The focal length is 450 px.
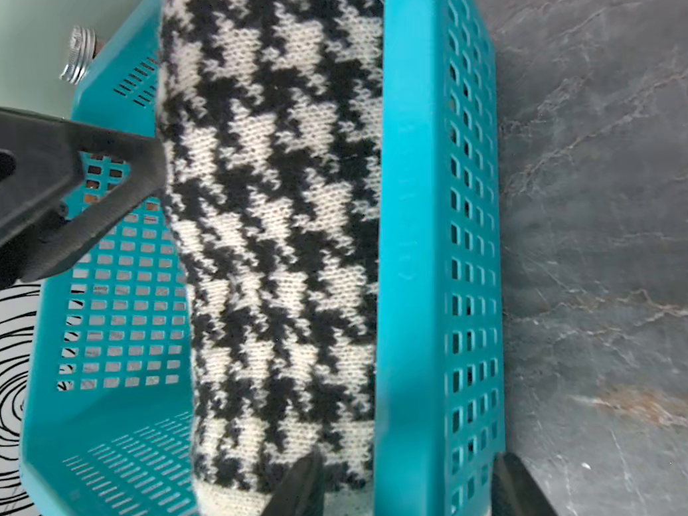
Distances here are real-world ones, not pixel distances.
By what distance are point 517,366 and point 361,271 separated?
0.087 metres

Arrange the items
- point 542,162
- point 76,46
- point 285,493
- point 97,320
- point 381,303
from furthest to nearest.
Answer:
1. point 76,46
2. point 97,320
3. point 542,162
4. point 381,303
5. point 285,493

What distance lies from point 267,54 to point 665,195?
149 millimetres

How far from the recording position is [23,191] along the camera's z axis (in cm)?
14.5

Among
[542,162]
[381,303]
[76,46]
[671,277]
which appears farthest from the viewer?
[76,46]

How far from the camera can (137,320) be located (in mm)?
323

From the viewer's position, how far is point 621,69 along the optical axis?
0.158 m

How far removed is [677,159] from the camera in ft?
0.466

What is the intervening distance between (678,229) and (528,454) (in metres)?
0.100

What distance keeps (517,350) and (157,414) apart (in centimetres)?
24.4

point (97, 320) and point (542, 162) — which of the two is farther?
point (97, 320)

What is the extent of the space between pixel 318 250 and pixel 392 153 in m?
0.054

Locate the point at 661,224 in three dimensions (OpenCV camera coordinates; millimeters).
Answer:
(114, -11, 145)

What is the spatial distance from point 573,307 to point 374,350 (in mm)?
84

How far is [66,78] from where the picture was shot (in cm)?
36.9

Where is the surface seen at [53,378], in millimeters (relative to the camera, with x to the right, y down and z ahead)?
(-169, 65, 299)

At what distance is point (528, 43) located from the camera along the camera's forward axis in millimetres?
190

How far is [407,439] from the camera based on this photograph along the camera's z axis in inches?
3.94

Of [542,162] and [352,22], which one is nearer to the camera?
[352,22]

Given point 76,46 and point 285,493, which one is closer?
point 285,493

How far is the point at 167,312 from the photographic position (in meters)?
0.330

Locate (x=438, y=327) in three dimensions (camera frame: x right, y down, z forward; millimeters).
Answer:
(22, 14, 100)

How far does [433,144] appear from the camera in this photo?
10.4cm
